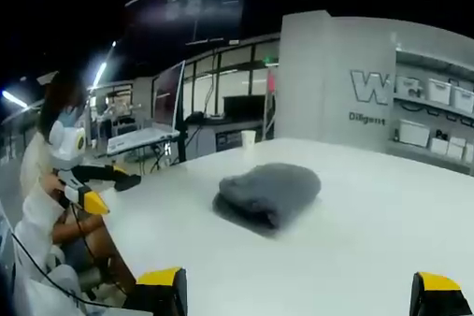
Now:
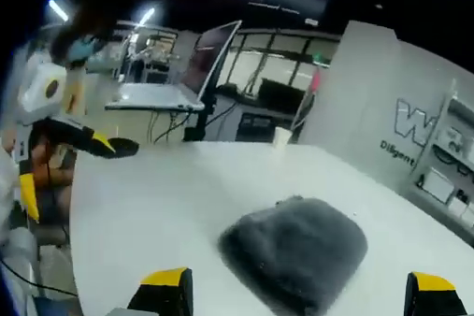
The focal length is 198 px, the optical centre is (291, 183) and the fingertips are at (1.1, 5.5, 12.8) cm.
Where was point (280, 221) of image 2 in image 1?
[246, 178]
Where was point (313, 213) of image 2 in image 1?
[271, 169]
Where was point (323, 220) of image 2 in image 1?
[279, 171]
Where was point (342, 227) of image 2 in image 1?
[295, 170]
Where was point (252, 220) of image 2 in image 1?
[227, 180]
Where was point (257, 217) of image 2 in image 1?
[230, 178]
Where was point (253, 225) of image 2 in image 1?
[228, 182]
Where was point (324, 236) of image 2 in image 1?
[280, 178]
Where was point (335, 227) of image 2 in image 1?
[289, 172]
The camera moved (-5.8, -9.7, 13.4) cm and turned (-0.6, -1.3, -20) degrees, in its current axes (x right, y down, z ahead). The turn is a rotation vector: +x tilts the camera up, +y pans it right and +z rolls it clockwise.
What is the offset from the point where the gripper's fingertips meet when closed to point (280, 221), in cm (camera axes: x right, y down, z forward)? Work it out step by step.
In image 1: (246, 178)
Lens distortion: small
Without the rotation = (246, 178) rotated by (0.6, 1.3, 20) degrees = (255, 162)
Parallax in y = 162 − 221 = -59 px
Pixels from centre = 162 − 183 = -21 px
Depth = (focal length × move down − pixels from centre × move ahead) ÷ parallax = (198 × (-9.7) − (-21) × 13.4) ÷ (-59) = (-1920.6 − (-281.4)) ÷ (-59) = -1639.2 ÷ (-59) = 27.8 cm
Right of the camera = (x − centre x) × depth ÷ focal length = (280 − 291) × 27.8 ÷ 198 = -1.5 cm
Down from the camera = (y − centre y) × depth ÷ focal length = (221 − 183) × 27.8 ÷ 198 = 5.3 cm
Offset = (right, down, depth) − fingertips = (-1.5, 5.3, 27.8) − (1.1, 5.5, 12.8) = (-2.6, -0.2, 15.0) cm
Is that point where the fingertips would close? no
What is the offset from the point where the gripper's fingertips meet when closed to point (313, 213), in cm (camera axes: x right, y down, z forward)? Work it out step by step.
In image 1: (271, 169)
Lens distortion: small
Without the rotation = (271, 169) rotated by (0.6, 1.3, 20) degrees = (282, 162)
Parallax in y = 162 − 213 = -51 px
Pixels from centre = 162 − 183 = -21 px
Depth = (focal length × move down − pixels from centre × move ahead) ÷ parallax = (198 × (-9.7) − (-21) × 13.4) ÷ (-51) = (-1920.6 − (-281.4)) ÷ (-51) = -1639.2 ÷ (-51) = 32.1 cm
Right of the camera ≈ 3.7 cm
Down from the camera ≈ 5.0 cm
Offset = (right, down, depth) − fingertips = (3.7, 5.0, 32.1) − (1.1, 5.5, 12.8) = (2.6, -0.5, 19.3) cm
Is that point where the fingertips would close? no
